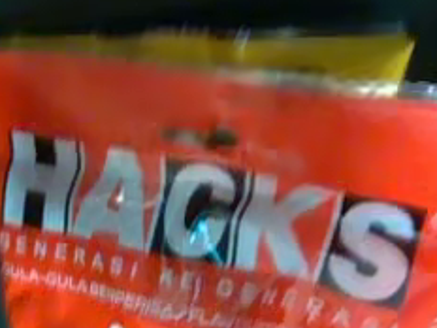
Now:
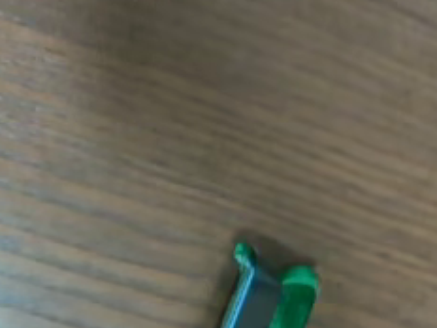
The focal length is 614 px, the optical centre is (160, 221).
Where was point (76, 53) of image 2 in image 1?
out of view
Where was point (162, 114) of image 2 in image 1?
out of view
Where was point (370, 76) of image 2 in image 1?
out of view
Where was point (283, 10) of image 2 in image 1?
out of view
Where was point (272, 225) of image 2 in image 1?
out of view
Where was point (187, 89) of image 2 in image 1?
out of view
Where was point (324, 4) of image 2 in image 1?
out of view
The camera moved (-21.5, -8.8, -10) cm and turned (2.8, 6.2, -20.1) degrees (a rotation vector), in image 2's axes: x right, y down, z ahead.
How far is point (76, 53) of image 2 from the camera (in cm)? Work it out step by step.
Match in image 1: out of view, so can't triangulate
Depth ≈ 21.6 cm
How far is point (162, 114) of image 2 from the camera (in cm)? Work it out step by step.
Match in image 1: out of view, so can't triangulate
Depth ≈ 22.6 cm
